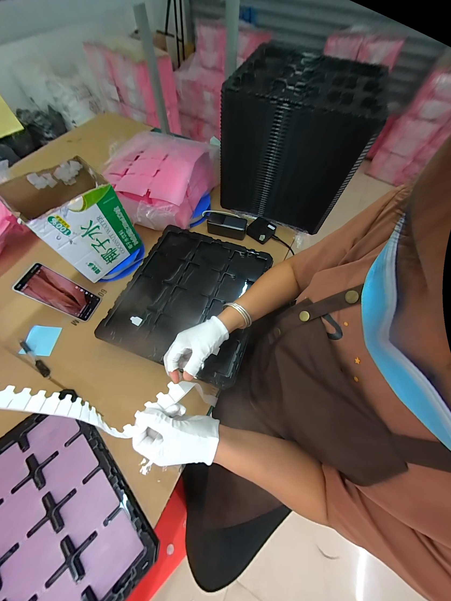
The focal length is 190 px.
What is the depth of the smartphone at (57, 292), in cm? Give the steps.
Edge pixels: (23, 276), (94, 311)
True span across the line of sight ≈ 20.2 cm
Apparent span = √((94 − 23)² + (311 − 276)²) = 79 px
Depth = focal length × true span / apparent span = 190 × 20.2 / 79 = 48.6 cm
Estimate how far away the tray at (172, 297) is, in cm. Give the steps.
Edge pixels: (100, 321), (236, 376)
True span across the line of sight ≈ 39.4 cm
Apparent span = √((236 − 100)² + (376 − 321)²) = 147 px
Depth = focal length × true span / apparent span = 190 × 39.4 / 147 = 50.9 cm
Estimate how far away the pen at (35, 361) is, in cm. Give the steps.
Edge pixels: (19, 342), (50, 377)
True span across the line of sight ≈ 11.8 cm
Apparent span = √((50 − 19)² + (377 − 342)²) = 47 px
Depth = focal length × true span / apparent span = 190 × 11.8 / 47 = 47.7 cm
